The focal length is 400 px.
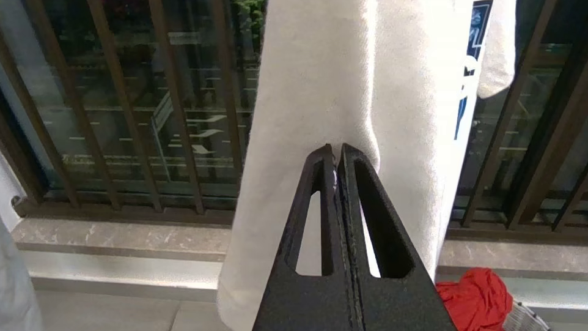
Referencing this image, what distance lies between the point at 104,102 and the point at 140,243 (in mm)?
431

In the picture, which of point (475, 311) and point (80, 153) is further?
point (80, 153)

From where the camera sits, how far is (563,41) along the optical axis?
32.86 inches

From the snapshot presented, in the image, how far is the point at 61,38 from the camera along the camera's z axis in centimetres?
94.1

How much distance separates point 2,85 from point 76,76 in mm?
214

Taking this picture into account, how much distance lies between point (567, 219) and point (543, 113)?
0.37 m

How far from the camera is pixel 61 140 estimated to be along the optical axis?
3.786 ft

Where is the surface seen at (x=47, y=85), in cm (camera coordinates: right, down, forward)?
(-63.6, -20.6, 103.2)

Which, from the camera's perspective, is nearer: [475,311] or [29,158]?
[475,311]

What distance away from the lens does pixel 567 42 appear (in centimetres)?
83.4

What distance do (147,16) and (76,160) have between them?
1.805 ft

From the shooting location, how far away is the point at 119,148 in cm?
113.8

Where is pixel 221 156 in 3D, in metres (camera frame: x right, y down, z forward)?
(-0.204, -0.025, 1.121)

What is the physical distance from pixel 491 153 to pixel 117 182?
3.513 feet

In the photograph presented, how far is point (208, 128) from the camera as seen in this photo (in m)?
1.06

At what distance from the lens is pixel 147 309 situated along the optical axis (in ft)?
4.22

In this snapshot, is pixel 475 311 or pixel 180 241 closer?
pixel 475 311

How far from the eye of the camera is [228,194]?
121.4 centimetres

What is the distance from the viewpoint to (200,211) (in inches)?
48.01

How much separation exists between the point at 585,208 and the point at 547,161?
24.6 cm

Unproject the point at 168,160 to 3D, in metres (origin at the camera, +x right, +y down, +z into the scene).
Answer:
(-0.362, -0.014, 1.149)
